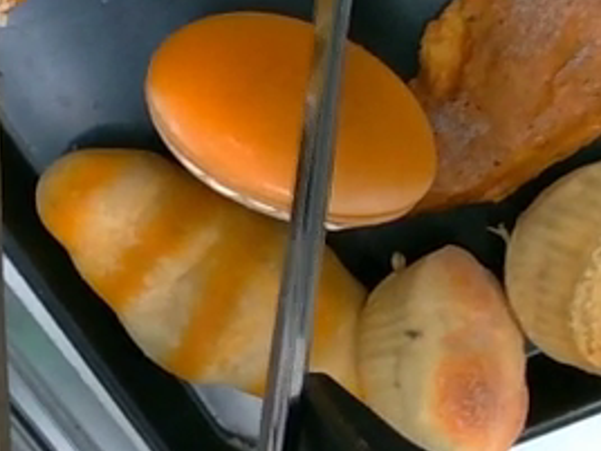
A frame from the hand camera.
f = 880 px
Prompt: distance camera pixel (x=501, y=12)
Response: 25.4 centimeters

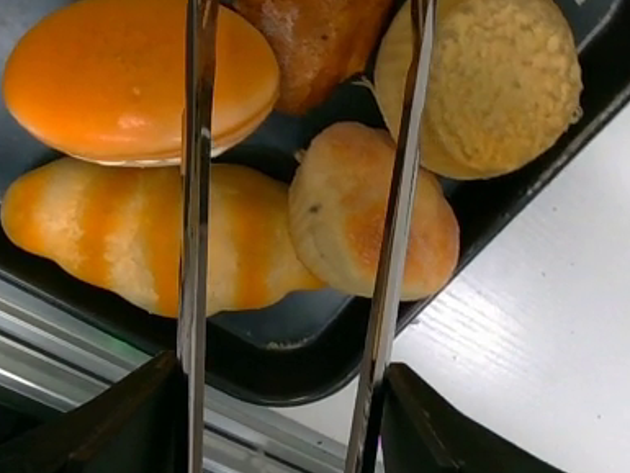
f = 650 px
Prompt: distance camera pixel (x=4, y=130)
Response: 24.1 centimeters

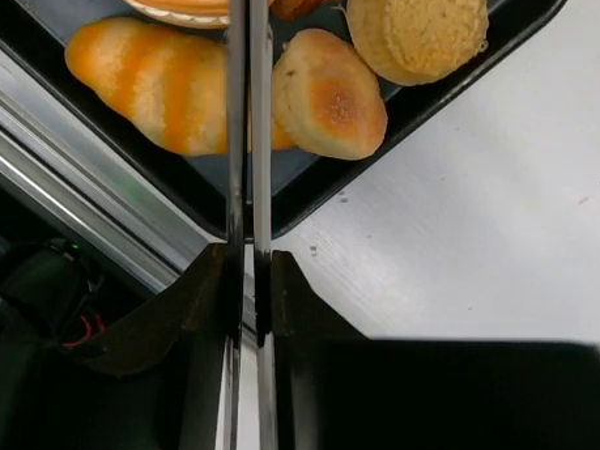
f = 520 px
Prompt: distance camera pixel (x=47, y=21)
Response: 26.4 centimeters

